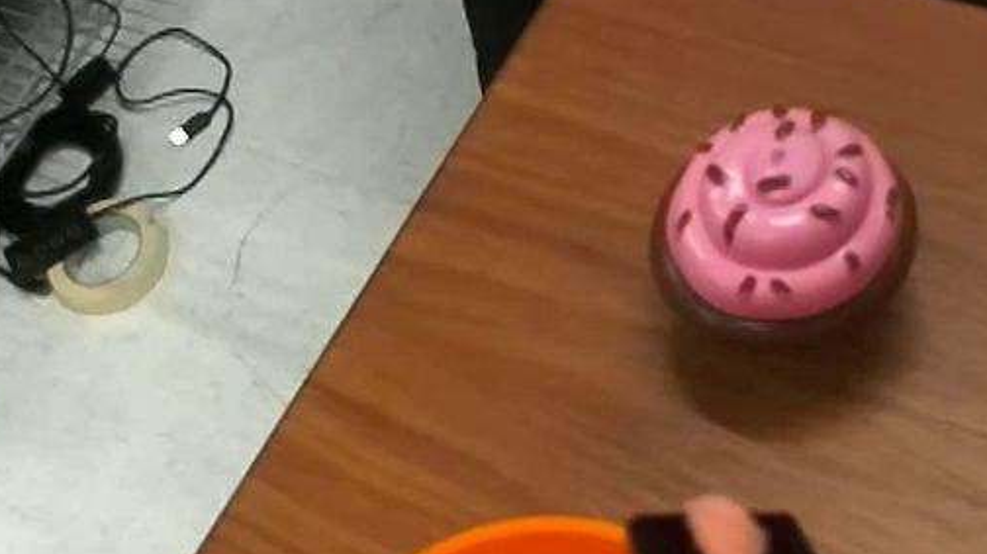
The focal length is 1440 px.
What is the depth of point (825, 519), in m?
0.285
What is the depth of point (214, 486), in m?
1.224
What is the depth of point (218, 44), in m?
1.425
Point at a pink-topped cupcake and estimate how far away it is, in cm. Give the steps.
Position in the image: (784, 239)
Endpoints: (658, 221), (913, 221)
Size in the image = 913 - 658 = 255 px
Actual size ≈ 4.7 cm
Distance from the camera = focal length * actual size / size in the image = 1440 * 4.7 / 255 = 26.5 cm
